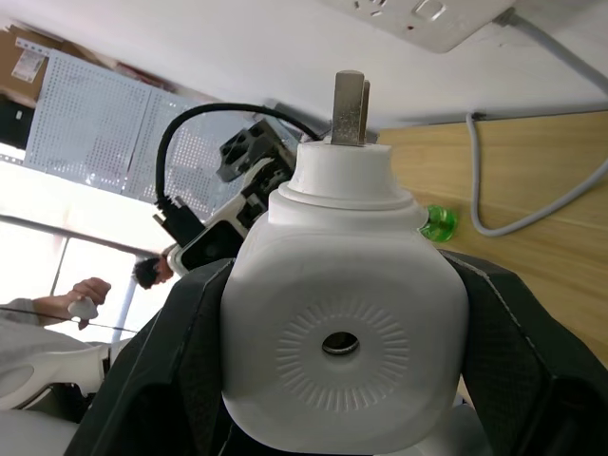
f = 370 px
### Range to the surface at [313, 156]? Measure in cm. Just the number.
8.3

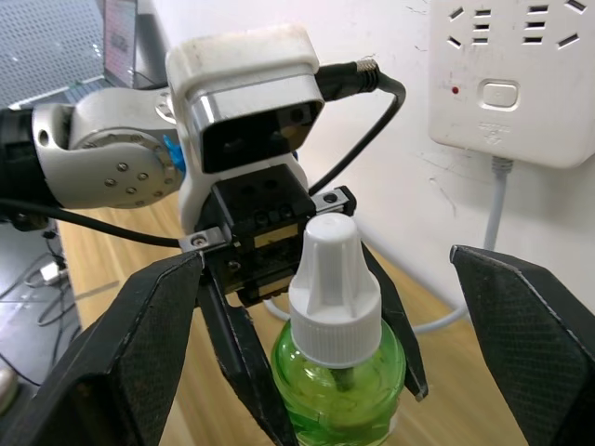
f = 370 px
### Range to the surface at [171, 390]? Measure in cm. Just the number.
7.8

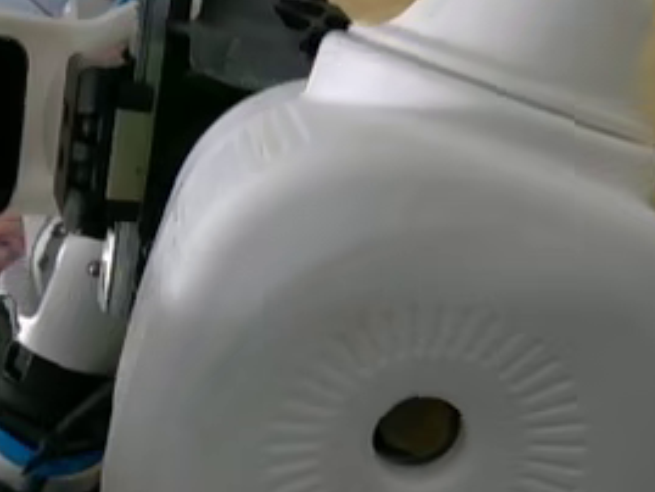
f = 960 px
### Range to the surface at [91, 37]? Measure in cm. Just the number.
20.0

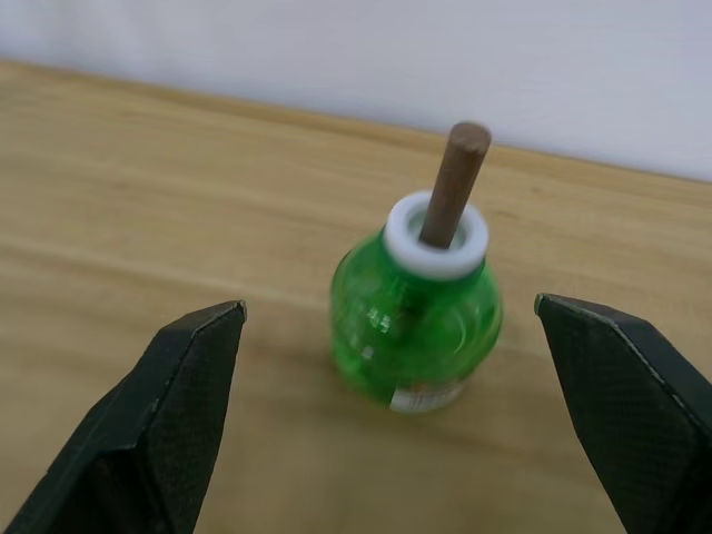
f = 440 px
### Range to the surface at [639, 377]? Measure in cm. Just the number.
6.8

